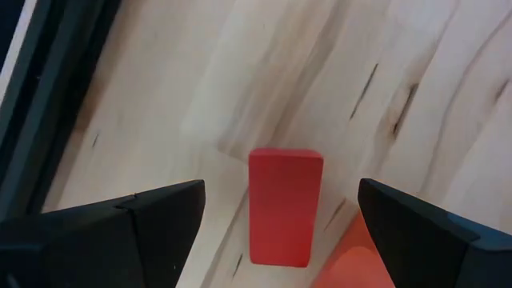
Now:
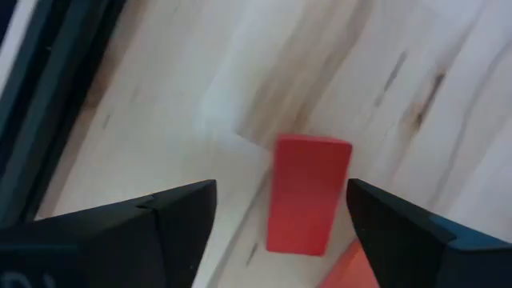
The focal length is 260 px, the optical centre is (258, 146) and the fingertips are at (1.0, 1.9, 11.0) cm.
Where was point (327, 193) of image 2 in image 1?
[305, 204]
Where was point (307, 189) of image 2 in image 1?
[283, 201]
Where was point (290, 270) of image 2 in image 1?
[276, 282]
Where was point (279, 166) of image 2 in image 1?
[254, 180]
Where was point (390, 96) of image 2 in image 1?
[364, 107]
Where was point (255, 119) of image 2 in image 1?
[235, 135]
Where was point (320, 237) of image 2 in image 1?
[303, 248]
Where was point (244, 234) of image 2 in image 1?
[229, 245]
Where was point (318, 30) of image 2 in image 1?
[292, 46]
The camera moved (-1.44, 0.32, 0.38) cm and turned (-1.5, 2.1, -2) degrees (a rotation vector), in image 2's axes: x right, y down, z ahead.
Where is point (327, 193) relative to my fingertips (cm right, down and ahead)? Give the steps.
Match in image 1: (305, 204)
Lens distortion: small
With the camera's turn undone = (305, 204) rotated by (1.5, -2.1, 2) degrees = (293, 198)
Parallax in x = 293 - 327 = -34 px
Pixels from centre = 293 - 258 = 35 px
Depth = (focal length × move right - pixels from centre × move ahead) / parallax = (260 × (-1.44) - 35 × 0.38) / (-34) = (-374.4 - 13.3) / (-34) = -387.7 / (-34) = 11.4 cm
Right of the camera = (x - centre x) × depth / focal length = (327 - 258) × 11.4 / 260 = 3.0 cm
Down from the camera = (y - centre y) × depth / focal length = (193 - 146) × 11.4 / 260 = 2.1 cm
From the fingertips = (right, down, depth) - fingertips = (3.0, 2.1, 11.4) - (1.0, 1.9, 11.0) = (2.0, 0.2, 0.4) cm
Would the fingertips close on that exact spot? maybe
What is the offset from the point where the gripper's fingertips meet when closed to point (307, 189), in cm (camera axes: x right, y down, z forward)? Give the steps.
Match in image 1: (283, 201)
Lens distortion: small
With the camera's turn undone = (283, 201) rotated by (1.5, -2.1, 2) degrees = (272, 194)
Parallax in x = 272 - 307 = -35 px
Pixels from centre = 272 - 258 = 14 px
Depth = (focal length × move right - pixels from centre × move ahead) / parallax = (260 × (-1.44) - 14 × 0.38) / (-35) = (-374.4 - 5.32) / (-35) = -379.72 / (-35) = 10.8 cm
Right of the camera = (x - centre x) × depth / focal length = (307 - 258) × 10.8 / 260 = 2.0 cm
Down from the camera = (y - centre y) × depth / focal length = (189 - 146) × 10.8 / 260 = 1.8 cm
From the fingertips = (right, down, depth) - fingertips = (2.0, 1.8, 10.8) - (1.0, 1.9, 11.0) = (1.0, -0.1, -0.2) cm
Would the fingertips close on that exact spot? yes
